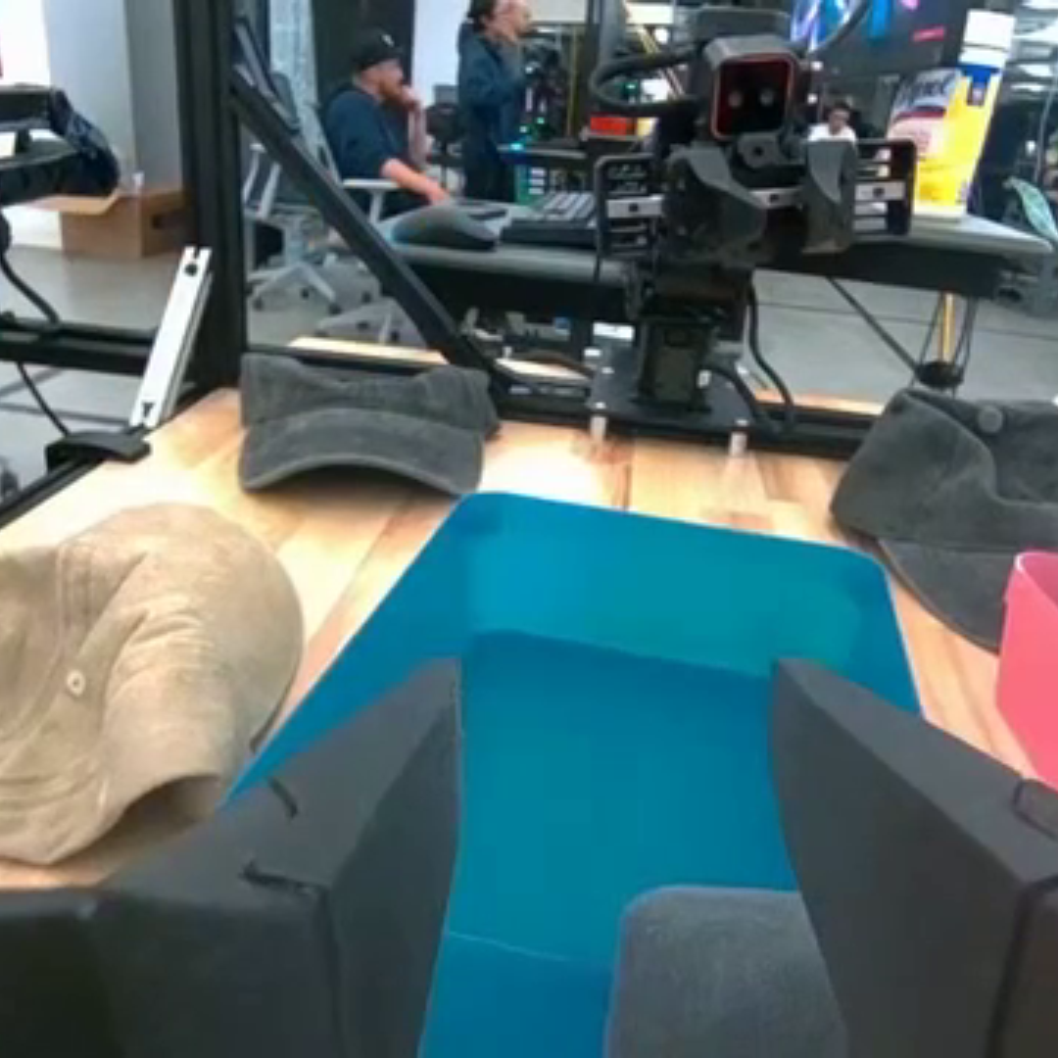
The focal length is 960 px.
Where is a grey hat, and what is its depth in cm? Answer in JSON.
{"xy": [409, 427], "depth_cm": 60.6}
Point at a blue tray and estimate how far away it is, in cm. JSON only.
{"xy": [618, 618], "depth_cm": 44.3}
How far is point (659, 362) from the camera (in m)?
0.728
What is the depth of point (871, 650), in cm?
38.8
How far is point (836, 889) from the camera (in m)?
0.087
